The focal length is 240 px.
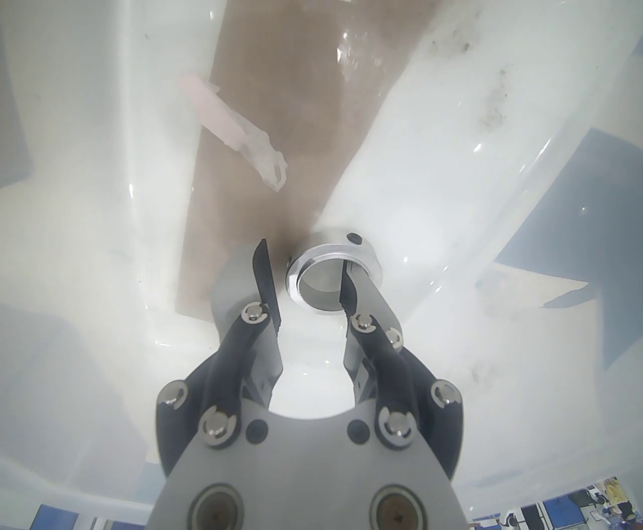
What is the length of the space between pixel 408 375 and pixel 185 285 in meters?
0.13

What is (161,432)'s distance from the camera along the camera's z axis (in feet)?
0.20

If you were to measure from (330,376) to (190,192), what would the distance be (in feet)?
0.56

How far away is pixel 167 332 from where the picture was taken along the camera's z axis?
17.0 cm

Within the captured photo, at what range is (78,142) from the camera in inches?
3.75

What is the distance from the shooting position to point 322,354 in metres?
0.18

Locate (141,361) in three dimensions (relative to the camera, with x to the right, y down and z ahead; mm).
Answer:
(-142, 81, 194)

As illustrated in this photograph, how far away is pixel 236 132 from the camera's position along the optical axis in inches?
3.64

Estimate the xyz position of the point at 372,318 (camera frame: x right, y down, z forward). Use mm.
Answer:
(23, 21, 92)

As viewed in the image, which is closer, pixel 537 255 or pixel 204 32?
pixel 204 32

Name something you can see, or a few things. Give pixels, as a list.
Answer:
- clear bin (503, 165)
- metal ring (328, 245)

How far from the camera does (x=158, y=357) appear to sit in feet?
0.62

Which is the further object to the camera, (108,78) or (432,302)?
(432,302)

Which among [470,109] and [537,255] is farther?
[537,255]

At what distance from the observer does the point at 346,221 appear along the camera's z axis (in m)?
0.12

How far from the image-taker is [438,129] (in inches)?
3.60

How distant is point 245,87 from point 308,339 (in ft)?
0.49

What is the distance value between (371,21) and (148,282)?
0.16 m
